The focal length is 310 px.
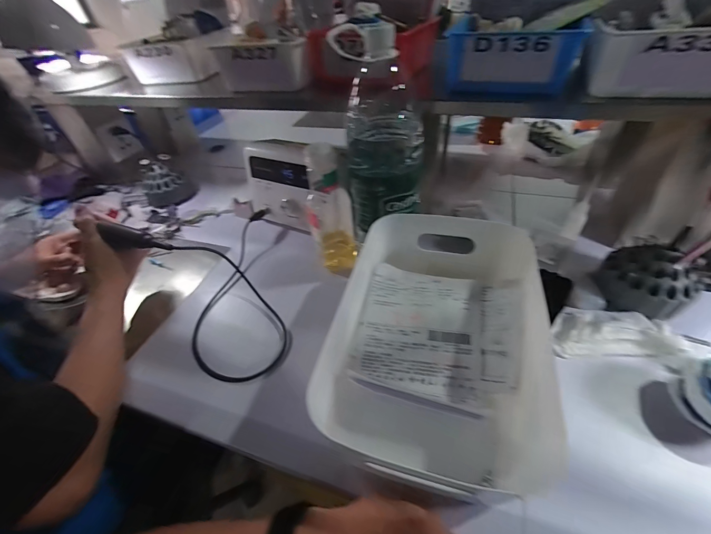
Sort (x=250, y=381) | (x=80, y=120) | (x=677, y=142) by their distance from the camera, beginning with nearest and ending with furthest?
1. (x=250, y=381)
2. (x=677, y=142)
3. (x=80, y=120)

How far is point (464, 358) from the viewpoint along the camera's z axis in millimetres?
364

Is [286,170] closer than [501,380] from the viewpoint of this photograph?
No

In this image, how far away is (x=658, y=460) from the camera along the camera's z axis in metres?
0.303

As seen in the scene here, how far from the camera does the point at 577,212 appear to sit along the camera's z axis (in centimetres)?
50.0

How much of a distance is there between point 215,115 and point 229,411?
3.675 ft

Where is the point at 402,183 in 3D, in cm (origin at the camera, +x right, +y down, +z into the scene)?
(6.3, -11.2, 41.1)

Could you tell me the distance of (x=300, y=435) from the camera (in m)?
0.408

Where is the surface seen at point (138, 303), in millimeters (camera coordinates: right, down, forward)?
(-361, 60, 512)

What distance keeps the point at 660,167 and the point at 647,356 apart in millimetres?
297

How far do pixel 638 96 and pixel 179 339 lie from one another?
25.42 inches

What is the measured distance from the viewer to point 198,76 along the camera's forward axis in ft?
1.859

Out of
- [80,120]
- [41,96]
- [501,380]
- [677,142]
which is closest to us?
[501,380]

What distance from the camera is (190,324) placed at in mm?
465

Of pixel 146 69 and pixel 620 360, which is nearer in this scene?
pixel 620 360

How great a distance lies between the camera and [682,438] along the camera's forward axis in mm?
309

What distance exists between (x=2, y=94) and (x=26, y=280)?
0.283 meters

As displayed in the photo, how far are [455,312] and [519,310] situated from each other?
74 mm

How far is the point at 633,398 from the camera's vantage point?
13.34 inches

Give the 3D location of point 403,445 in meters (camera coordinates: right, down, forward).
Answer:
(0.051, 0.191, 0.329)

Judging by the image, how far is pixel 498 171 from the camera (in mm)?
713

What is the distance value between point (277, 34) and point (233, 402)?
0.555 m
